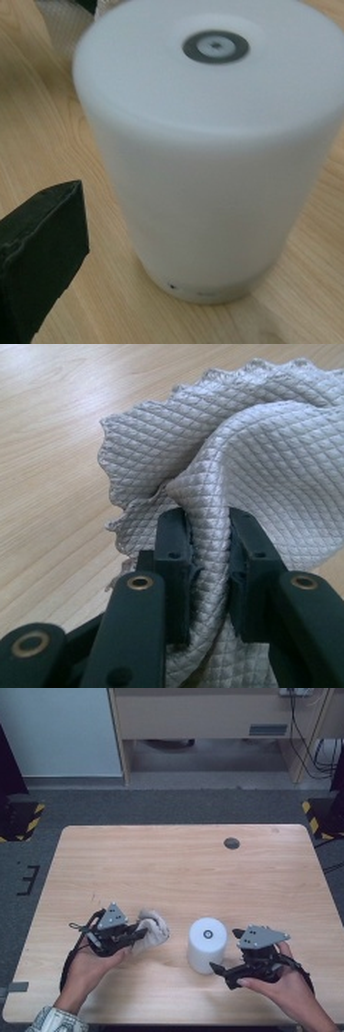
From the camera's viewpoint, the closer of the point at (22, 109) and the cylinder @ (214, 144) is the cylinder @ (214, 144).
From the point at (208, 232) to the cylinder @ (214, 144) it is 4.0 cm.
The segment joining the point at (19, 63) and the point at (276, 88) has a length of 29.2 cm.
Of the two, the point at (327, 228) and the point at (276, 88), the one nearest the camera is the point at (276, 88).
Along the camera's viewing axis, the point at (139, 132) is 8.2 cm out.
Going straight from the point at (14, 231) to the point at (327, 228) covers 16.9 cm.
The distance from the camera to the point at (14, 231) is 6.8 cm.
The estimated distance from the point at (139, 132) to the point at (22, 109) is 22.0 cm.
